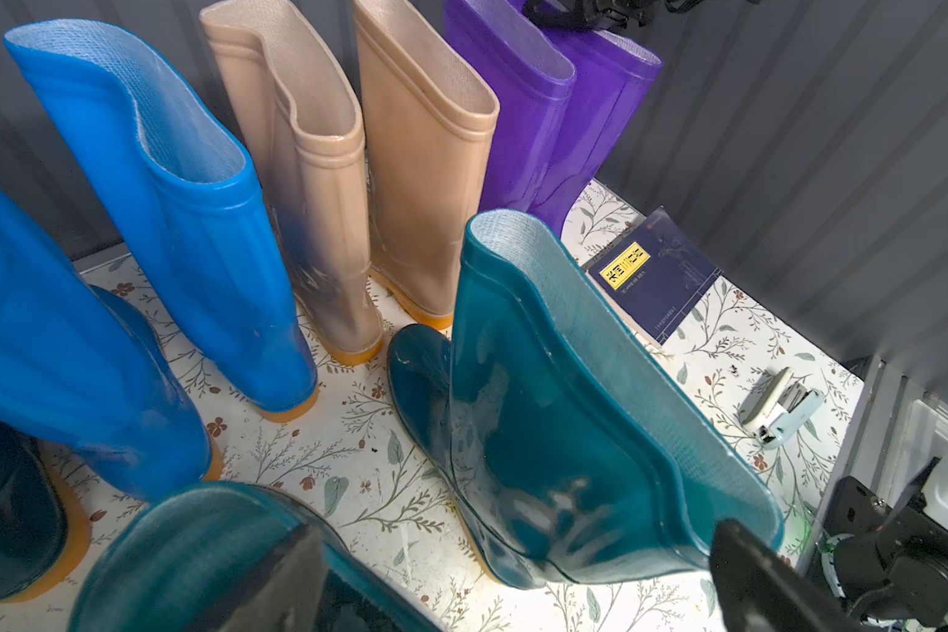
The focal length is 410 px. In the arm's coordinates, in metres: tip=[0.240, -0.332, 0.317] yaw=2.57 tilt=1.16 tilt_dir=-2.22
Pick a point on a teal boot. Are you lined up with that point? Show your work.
Teal boot: pixel (594, 474)
Where the gripper would land if lowered straight down: (446, 627)
Offset right in the image ≈ 0.048 m
Offset up in the image ≈ 0.039 m
Image right, in the arm's axes = (cos(yaw), sin(yaw)) = (cos(2.57), sin(2.57)) = (-0.841, 0.541)
Image up, in the arm's axes = (-sin(yaw), cos(yaw)) = (-0.541, -0.841)
Move = offset right * image right + offset up * image up = 0.048 * (-0.841, 0.541) + 0.039 * (-0.541, -0.841) = (-0.061, -0.007) m
Target = tip + move = (0.240, -0.332) + (-0.061, -0.007) = (0.179, -0.339) m
Distance to move = sqrt((-0.061)^2 + (-0.007)^2) = 0.061 m
Lined up (within 0.02 m)? 0.061 >= 0.02, so no
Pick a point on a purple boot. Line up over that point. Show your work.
Purple boot: pixel (499, 42)
Where the gripper would land if lowered straight down: (446, 627)
Offset right in the image ≈ -0.006 m (as if seen from straight overhead; perspective puts the point's pixel right of the landing spot)
Offset up in the image ≈ 0.320 m
Image right, in the arm's axes = (cos(yaw), sin(yaw)) = (cos(2.57), sin(2.57)) = (-0.841, 0.541)
Image up, in the arm's axes = (-sin(yaw), cos(yaw)) = (-0.541, -0.841)
Move = offset right * image right + offset up * image up = -0.006 * (-0.841, 0.541) + 0.320 * (-0.541, -0.841) = (-0.168, -0.272) m
Target = tip + move = (0.240, -0.332) + (-0.168, -0.272) = (0.072, -0.604) m
Distance to move = sqrt((-0.168)^2 + (-0.272)^2) = 0.320 m
Already lined up (within 0.02 m)? 0.320 >= 0.02, so no
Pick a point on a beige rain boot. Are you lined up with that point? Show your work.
Beige rain boot: pixel (430, 103)
Where the gripper would land if lowered straight down: (446, 627)
Offset right in the image ≈ -0.049 m
Offset up in the image ≈ 0.249 m
Image right, in the arm's axes = (cos(yaw), sin(yaw)) = (cos(2.57), sin(2.57)) = (-0.841, 0.541)
Image up, in the arm's axes = (-sin(yaw), cos(yaw)) = (-0.541, -0.841)
Move = offset right * image right + offset up * image up = -0.049 * (-0.841, 0.541) + 0.249 * (-0.541, -0.841) = (-0.093, -0.236) m
Target = tip + move = (0.240, -0.332) + (-0.093, -0.236) = (0.147, -0.568) m
Distance to move = sqrt((-0.093)^2 + (-0.236)^2) = 0.254 m
Lined up (within 0.02 m)? 0.254 >= 0.02, so no
